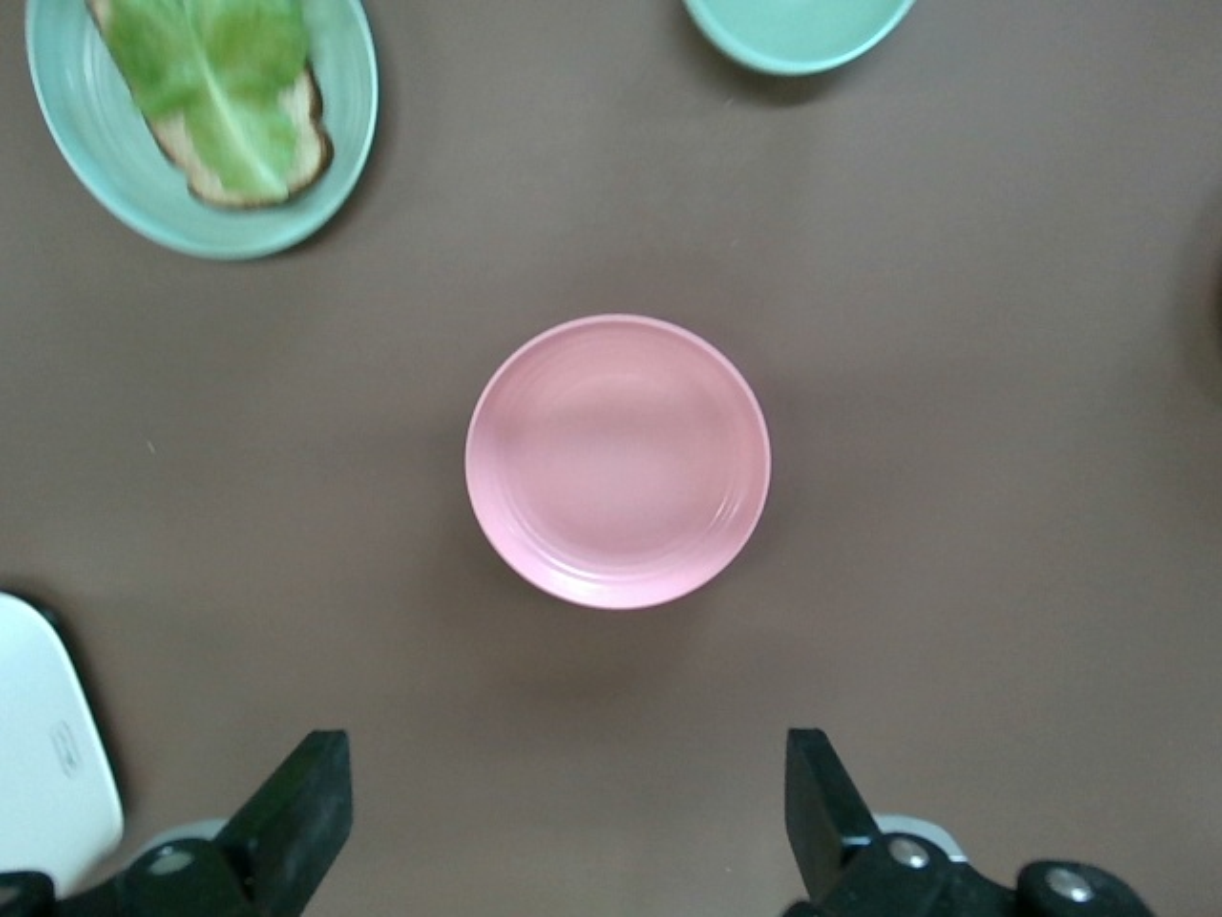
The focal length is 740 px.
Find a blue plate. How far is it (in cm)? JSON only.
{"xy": [104, 138], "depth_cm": 44.9}
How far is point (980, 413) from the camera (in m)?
0.490
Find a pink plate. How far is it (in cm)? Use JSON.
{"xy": [621, 463], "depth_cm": 50.1}
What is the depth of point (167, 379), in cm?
49.5
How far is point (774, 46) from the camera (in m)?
0.418
